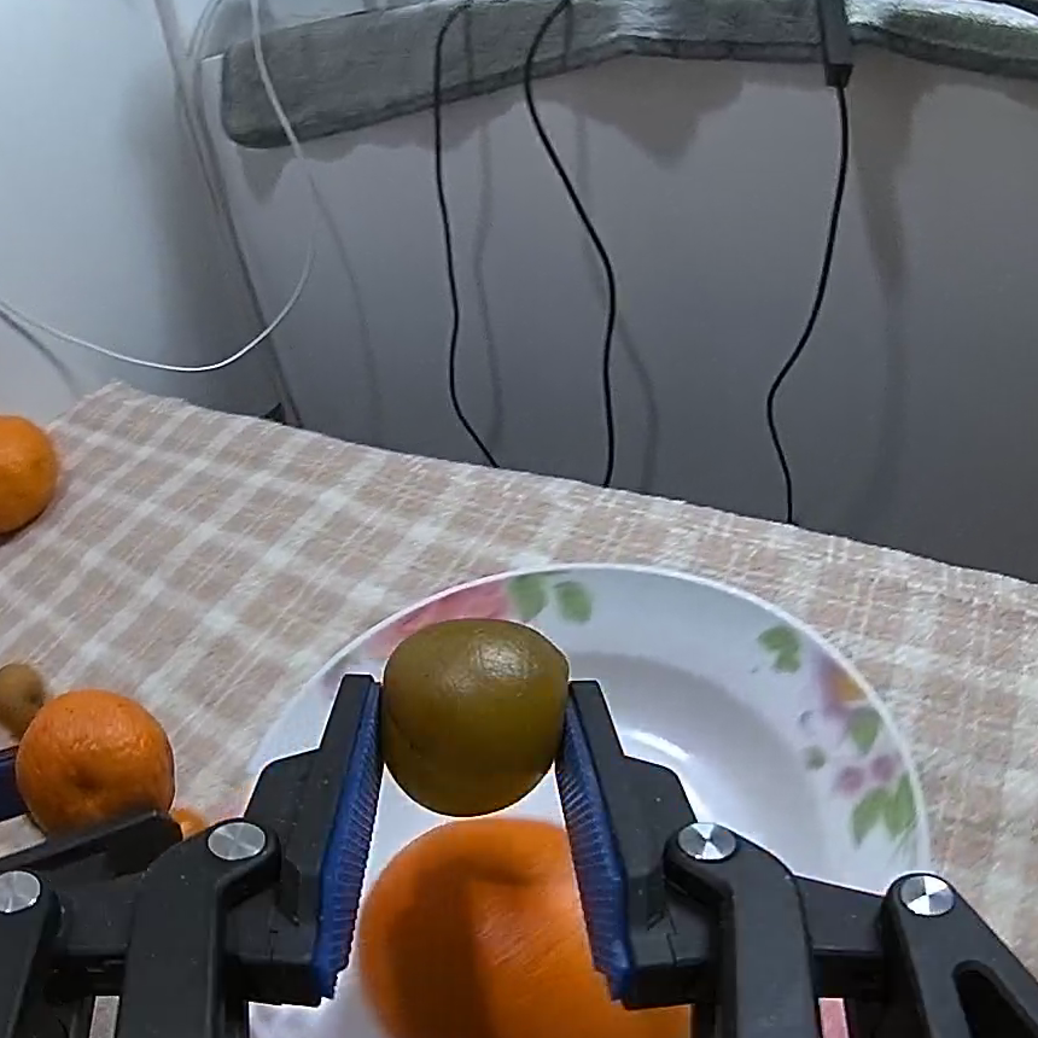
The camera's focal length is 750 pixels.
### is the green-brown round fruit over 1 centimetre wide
yep

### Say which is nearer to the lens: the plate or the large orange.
the large orange

